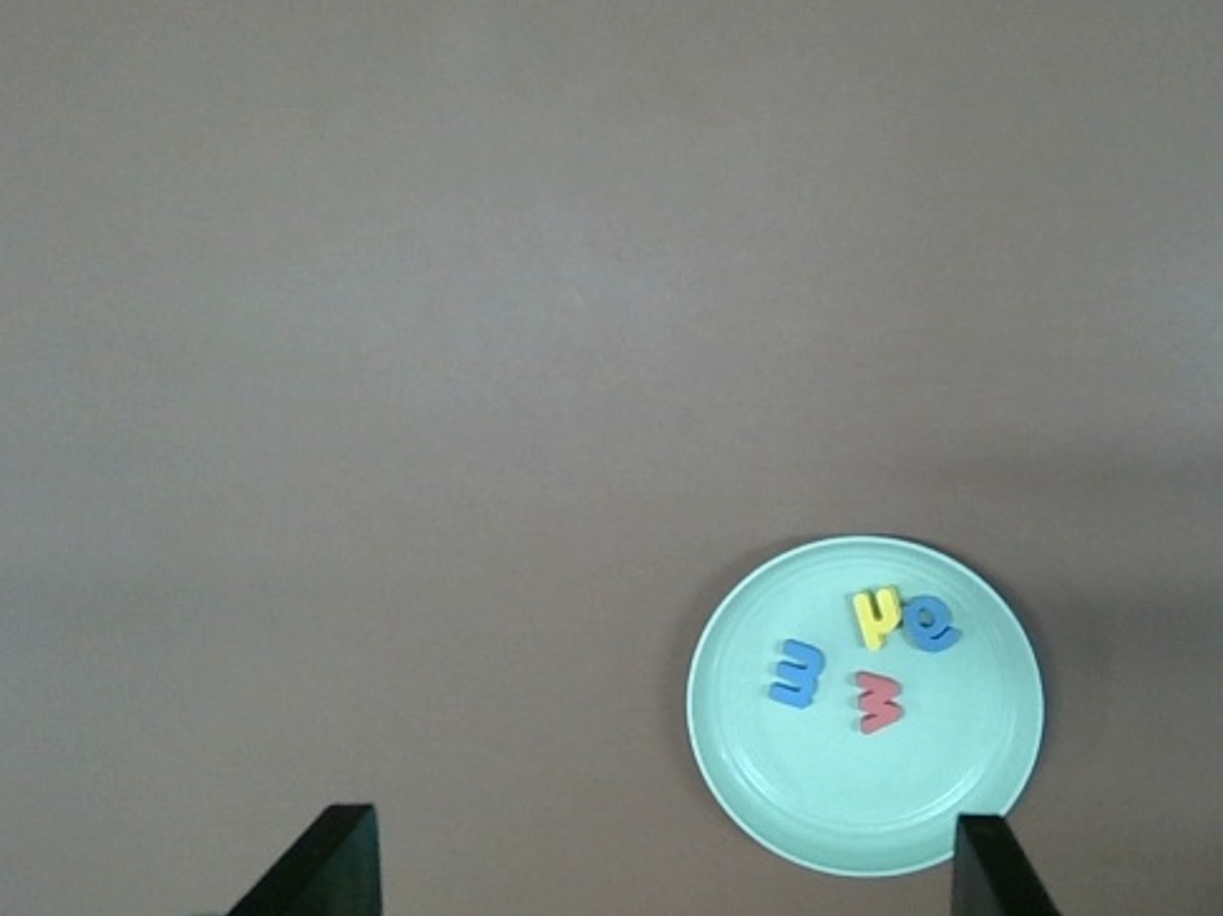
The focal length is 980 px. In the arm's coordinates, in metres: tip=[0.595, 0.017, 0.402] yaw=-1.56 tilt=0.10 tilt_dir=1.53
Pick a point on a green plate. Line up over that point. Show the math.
Green plate: pixel (849, 798)
Spot straight below the gripper: (782, 542)
Gap right in the picture ≈ 0.037 m
Gap up in the picture ≈ -0.151 m
Picture right, in the arm's axes = (cos(yaw), sin(yaw)) = (cos(-1.56), sin(-1.56)) = (0.011, -1.000)
Picture up, in the arm's axes = (-sin(yaw), cos(yaw)) = (1.000, 0.011)
Move = gap right × picture right + gap up × picture up = 0.037 × (0.011, -1.000) + (-0.151) × (1.000, 0.011) = (-0.151, -0.039) m
Target = tip + move = (0.595, 0.017) + (-0.151, -0.039) = (0.444, -0.022) m
Length of the move = √((-0.151)² + (-0.039)²) = 0.156 m
Lined up before moving (within 0.02 m)? 0.156 ≥ 0.02, so no
